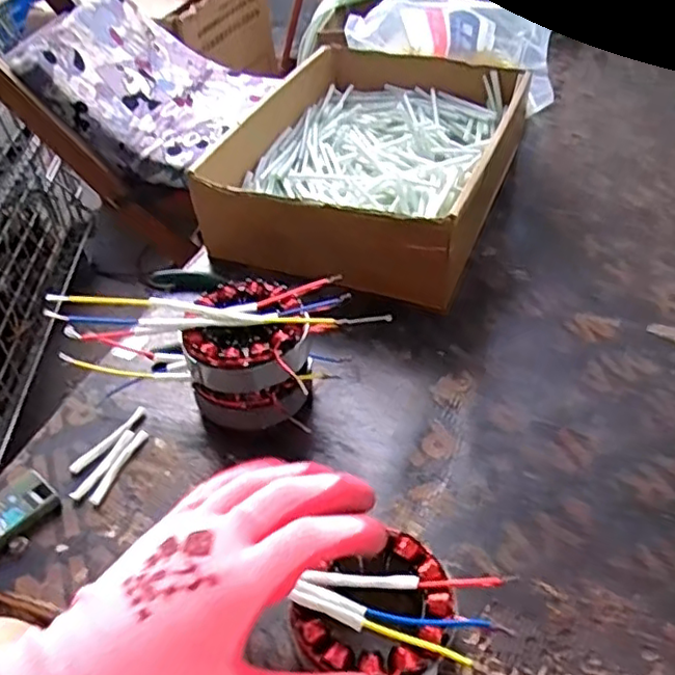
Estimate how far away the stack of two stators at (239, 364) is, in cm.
47.9
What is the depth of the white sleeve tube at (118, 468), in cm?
46.0
